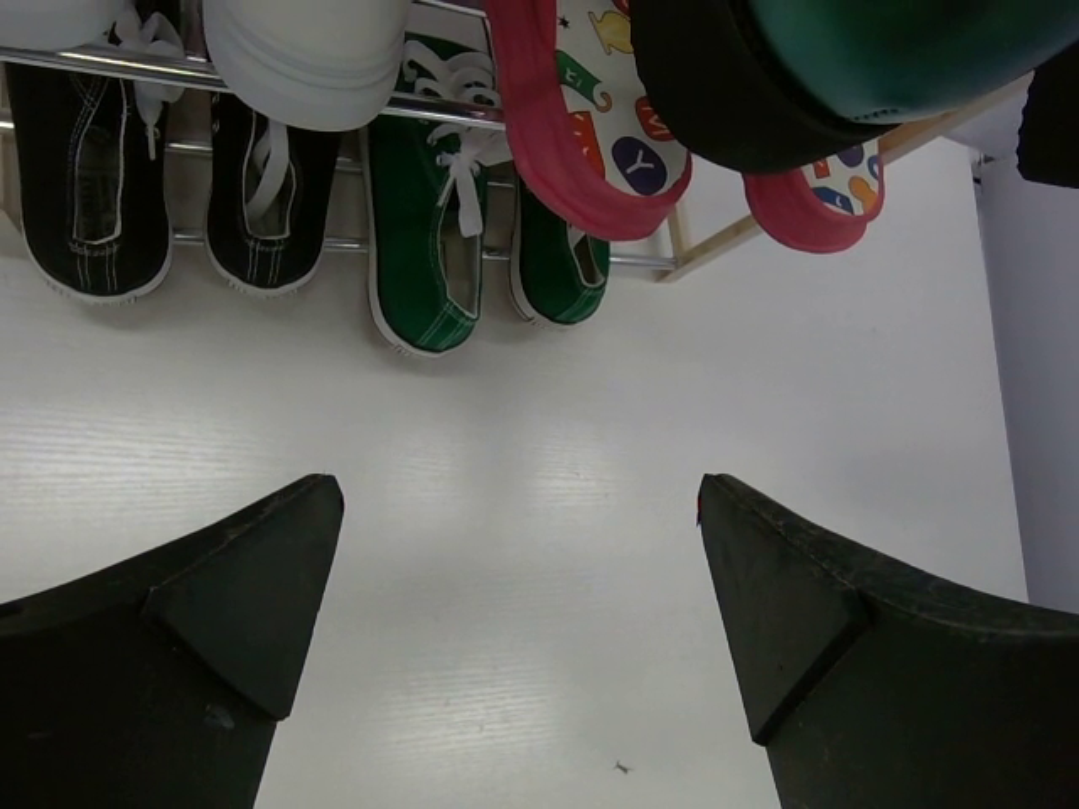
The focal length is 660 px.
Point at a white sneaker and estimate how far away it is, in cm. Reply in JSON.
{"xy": [312, 63], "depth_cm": 22.7}
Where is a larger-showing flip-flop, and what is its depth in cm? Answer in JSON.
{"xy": [597, 155], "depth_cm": 27.1}
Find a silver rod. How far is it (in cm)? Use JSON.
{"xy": [98, 59], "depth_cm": 23.1}
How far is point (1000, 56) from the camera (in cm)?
12.4
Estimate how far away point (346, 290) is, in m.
0.449
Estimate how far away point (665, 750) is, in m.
0.498
